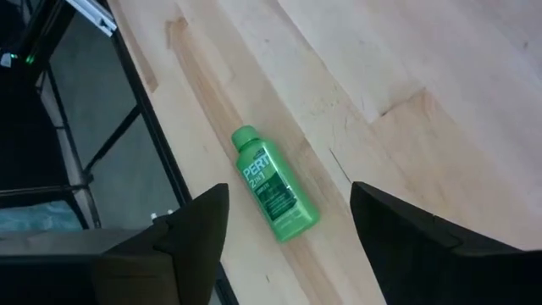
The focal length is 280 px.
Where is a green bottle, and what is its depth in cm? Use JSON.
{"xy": [290, 213], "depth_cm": 20.4}
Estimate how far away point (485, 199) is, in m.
0.166
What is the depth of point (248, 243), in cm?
25.1
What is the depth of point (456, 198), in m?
0.174
